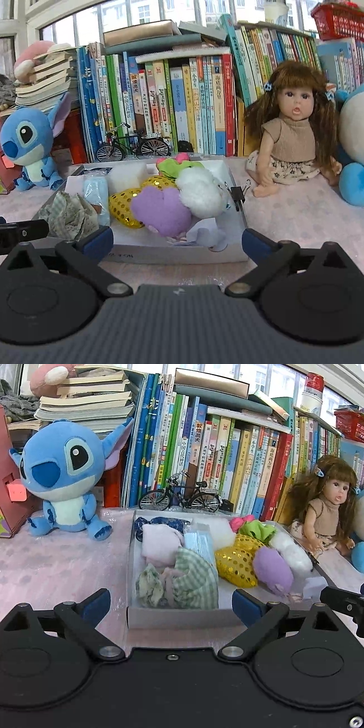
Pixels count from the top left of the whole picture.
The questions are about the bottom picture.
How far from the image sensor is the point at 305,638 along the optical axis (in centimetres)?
5.9

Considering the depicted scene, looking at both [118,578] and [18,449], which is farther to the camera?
[18,449]

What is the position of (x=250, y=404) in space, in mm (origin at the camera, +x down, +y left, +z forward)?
(-306, -153, 360)

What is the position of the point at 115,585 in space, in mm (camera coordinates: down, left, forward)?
(49, 82, 246)

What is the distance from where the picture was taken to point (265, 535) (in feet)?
1.06

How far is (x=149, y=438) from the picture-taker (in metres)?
0.37

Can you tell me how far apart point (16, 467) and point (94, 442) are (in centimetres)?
19.6

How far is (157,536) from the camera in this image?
0.896ft

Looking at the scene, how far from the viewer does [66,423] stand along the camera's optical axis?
0.23 meters

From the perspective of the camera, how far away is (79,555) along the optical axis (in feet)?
0.92

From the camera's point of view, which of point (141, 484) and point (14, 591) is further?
point (141, 484)

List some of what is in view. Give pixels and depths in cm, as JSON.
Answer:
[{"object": "mask pack", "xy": [199, 544], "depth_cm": 26.7}, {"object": "Stitch toy", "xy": [64, 476], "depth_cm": 24.3}, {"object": "checked cloth", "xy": [196, 580], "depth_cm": 20.1}, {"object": "model bike", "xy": [180, 499], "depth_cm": 44.9}, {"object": "floral cloth", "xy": [150, 585], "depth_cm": 20.9}, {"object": "box", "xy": [182, 617], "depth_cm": 19.2}]

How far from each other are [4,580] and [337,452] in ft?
2.68

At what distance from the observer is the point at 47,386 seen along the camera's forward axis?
0.27m

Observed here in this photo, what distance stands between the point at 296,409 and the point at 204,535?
45.1cm

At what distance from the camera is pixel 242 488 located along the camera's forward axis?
1.598 feet

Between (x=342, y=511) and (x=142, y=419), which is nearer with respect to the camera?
(x=142, y=419)

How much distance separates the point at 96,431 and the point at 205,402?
23.1 centimetres
